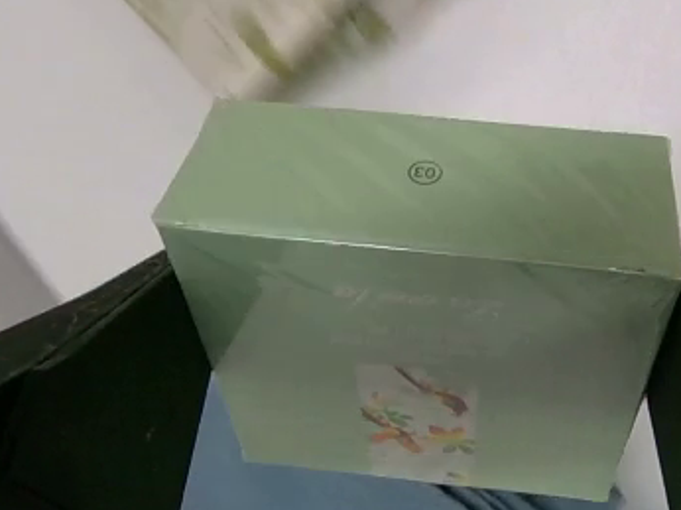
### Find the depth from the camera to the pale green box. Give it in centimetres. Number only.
11.6

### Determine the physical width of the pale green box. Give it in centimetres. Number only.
7.7

